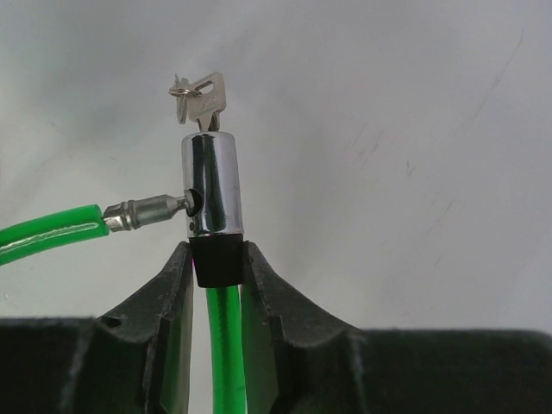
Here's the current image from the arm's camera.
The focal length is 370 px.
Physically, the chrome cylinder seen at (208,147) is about 1.5 inches in length.
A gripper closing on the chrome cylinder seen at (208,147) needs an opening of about 0.8 inches.
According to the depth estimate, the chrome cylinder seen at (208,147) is 5.5 inches from the camera.
